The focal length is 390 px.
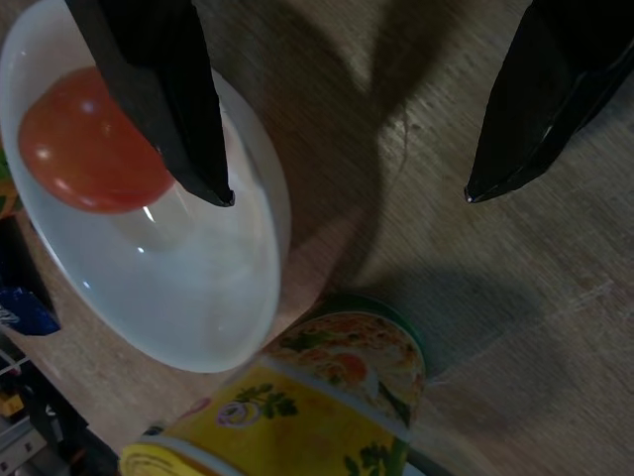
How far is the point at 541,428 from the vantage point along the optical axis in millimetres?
152

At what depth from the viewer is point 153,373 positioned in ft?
0.99

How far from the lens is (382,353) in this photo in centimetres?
13.9

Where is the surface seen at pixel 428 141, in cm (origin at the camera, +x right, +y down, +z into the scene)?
(3.4, -3.3, 12.3)

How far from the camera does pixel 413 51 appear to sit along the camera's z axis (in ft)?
0.37

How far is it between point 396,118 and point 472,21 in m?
0.03

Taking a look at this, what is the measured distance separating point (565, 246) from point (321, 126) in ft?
0.28

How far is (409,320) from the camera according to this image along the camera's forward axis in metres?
0.16

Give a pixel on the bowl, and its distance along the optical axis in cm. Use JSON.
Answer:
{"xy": [198, 306], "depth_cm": 18.8}

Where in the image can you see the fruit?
[78, 149]

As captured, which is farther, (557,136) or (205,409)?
(205,409)

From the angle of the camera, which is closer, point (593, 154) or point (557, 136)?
point (557, 136)

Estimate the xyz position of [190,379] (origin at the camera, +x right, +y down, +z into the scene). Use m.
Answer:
(-0.088, 0.092, 0.275)

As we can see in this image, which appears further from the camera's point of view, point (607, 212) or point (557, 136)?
point (607, 212)

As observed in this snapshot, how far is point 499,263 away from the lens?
130 millimetres

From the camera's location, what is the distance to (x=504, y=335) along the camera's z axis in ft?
0.47

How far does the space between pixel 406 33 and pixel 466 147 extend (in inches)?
1.46

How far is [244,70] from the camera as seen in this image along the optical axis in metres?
0.14

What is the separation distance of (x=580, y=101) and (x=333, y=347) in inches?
3.73
